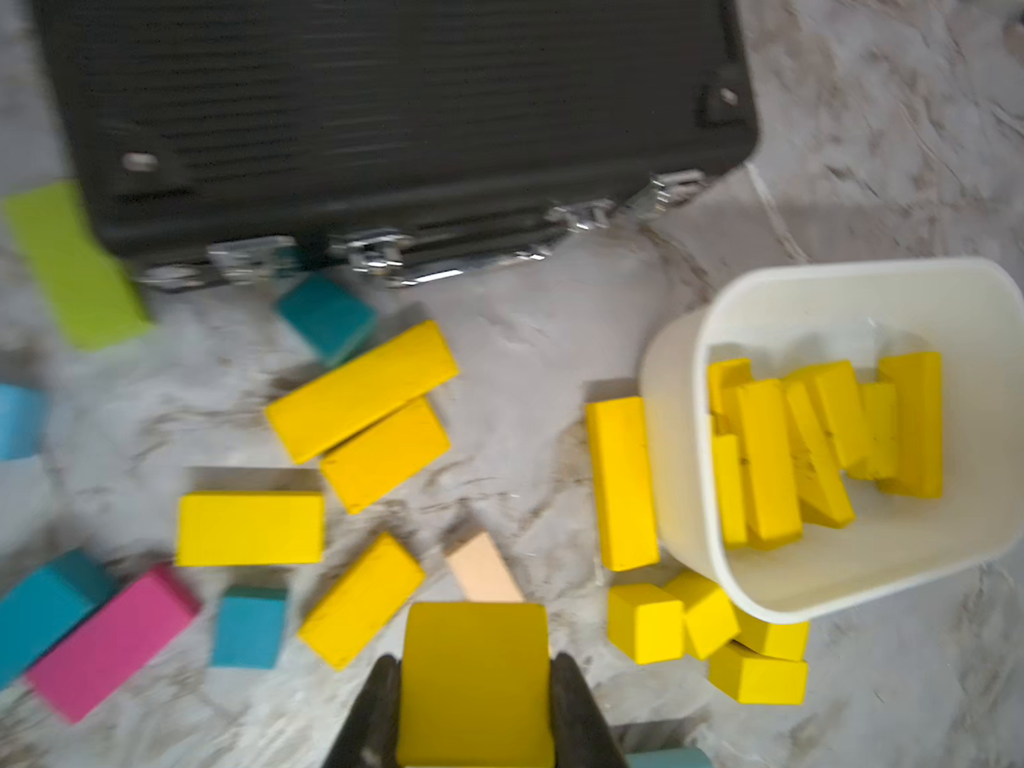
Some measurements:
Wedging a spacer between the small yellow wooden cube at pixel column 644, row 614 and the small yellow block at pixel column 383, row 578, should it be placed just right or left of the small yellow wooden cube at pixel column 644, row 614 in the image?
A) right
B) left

B

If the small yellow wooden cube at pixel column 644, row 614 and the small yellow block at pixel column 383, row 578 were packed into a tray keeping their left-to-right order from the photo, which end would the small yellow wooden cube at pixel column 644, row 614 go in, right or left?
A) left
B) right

B

